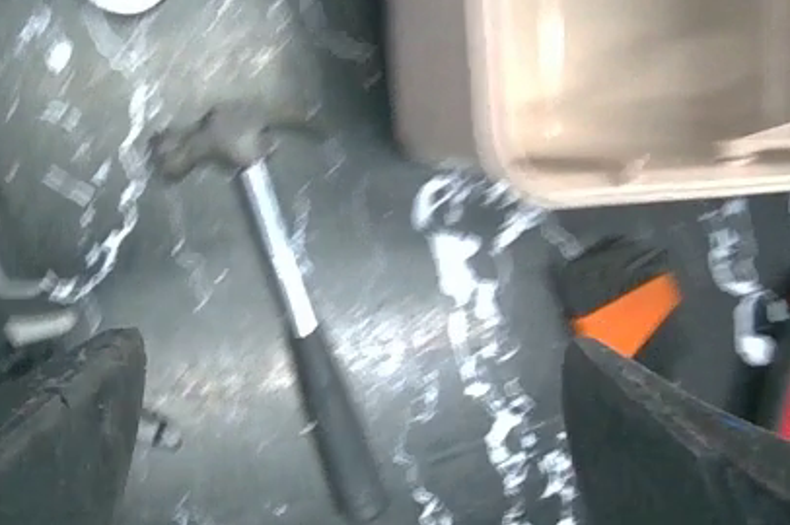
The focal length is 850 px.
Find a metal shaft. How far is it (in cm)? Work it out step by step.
Position in the image: (253, 177)
Edge pixels: (250, 166), (307, 335)
Span in the image = √((307 - 250)² + (335 - 166)²) = 178 px
Physical span ≈ 6.8 cm
Distance = focal length × physical span / span in the image = 850 × 6.8 / 178 = 32.5 cm
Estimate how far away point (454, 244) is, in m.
0.34
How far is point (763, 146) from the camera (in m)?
0.27
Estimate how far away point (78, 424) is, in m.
0.12
